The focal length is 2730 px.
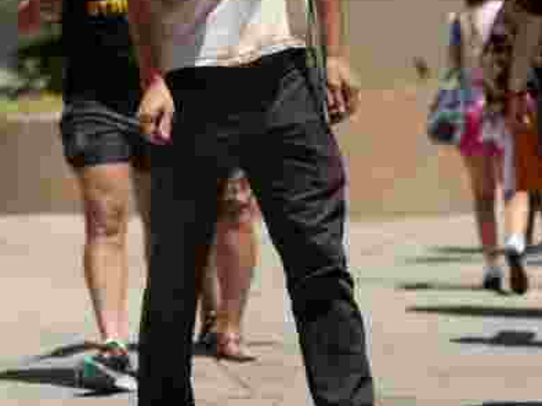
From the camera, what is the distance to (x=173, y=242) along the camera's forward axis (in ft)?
24.2

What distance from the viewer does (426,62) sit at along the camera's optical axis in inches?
1249

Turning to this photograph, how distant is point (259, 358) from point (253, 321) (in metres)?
1.81

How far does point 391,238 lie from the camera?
1888cm

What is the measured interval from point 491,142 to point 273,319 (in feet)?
6.65

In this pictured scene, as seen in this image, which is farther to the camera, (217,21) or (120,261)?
(120,261)

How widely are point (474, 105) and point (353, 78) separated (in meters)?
6.55

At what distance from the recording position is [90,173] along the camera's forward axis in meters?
9.21

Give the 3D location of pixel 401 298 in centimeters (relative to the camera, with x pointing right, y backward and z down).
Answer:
(67, -1413, 49)

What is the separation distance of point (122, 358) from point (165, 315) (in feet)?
5.65

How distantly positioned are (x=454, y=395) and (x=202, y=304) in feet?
5.16

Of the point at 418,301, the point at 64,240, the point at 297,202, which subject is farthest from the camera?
the point at 64,240

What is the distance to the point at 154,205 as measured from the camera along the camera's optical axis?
743 centimetres

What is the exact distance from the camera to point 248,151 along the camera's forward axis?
723cm

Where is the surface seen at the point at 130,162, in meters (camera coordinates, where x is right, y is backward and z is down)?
(-0.49, -9.53, -0.14)

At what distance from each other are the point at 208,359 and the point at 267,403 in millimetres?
1332

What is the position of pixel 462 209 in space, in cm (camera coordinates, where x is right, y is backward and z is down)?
(148, -2124, 5)

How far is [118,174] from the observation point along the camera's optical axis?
9.22 metres

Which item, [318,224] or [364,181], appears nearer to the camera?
[318,224]

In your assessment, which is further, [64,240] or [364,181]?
[364,181]

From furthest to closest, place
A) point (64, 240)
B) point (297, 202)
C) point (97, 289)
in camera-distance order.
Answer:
point (64, 240) → point (97, 289) → point (297, 202)

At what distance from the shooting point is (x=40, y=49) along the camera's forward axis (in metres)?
23.1

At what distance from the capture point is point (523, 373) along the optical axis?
34.4ft
